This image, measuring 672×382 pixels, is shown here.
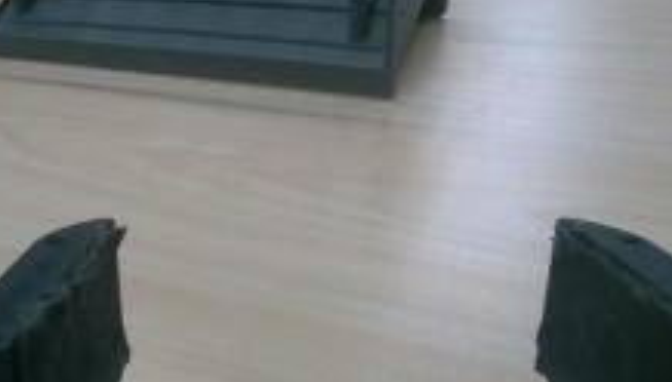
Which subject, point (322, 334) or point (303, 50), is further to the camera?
point (303, 50)

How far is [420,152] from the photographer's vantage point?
0.274m

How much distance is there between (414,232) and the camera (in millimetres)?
233

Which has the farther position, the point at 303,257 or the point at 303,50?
the point at 303,50

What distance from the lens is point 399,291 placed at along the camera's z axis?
0.209m

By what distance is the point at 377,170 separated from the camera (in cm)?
26.3

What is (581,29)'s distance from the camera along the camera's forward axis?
1.199 feet

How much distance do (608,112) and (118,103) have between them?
0.724ft

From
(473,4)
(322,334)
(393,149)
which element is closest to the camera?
(322,334)

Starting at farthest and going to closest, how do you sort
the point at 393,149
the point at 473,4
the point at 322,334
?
the point at 473,4
the point at 393,149
the point at 322,334

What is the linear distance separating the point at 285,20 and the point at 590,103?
15.2cm

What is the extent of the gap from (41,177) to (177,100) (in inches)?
3.10

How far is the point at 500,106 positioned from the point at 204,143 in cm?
13.0

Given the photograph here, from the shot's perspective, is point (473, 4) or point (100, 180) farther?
point (473, 4)

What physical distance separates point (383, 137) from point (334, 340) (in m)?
0.114

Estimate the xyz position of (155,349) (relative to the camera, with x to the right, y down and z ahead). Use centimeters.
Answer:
(-5.3, 4.6, 19.0)

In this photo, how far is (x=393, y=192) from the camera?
252 mm

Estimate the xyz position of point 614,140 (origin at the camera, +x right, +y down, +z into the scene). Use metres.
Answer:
(0.109, -0.020, 0.277)

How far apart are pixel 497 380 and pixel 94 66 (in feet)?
0.903

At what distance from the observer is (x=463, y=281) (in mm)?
213

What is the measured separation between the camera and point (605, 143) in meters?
0.275

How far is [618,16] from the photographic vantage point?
1.231 feet

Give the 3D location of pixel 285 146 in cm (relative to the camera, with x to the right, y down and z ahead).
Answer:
(-2.2, -1.9, 28.1)
